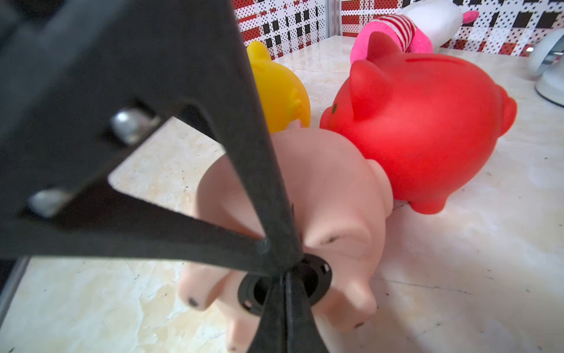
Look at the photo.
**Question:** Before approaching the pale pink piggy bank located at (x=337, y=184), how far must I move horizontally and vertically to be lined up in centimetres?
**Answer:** right 2.2 centimetres, up 4.6 centimetres

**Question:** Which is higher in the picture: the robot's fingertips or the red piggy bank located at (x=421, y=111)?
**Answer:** the red piggy bank located at (x=421, y=111)

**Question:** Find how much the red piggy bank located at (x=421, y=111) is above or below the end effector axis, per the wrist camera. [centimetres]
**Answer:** up 6.7 centimetres

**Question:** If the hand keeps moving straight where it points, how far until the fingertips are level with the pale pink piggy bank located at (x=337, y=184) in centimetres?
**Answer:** 1.1 centimetres

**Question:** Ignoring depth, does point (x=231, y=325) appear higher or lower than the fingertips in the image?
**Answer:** lower

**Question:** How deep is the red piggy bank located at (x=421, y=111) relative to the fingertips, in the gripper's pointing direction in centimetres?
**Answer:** 5.5 centimetres

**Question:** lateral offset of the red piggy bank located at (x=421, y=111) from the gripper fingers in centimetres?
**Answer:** right 7.9 centimetres

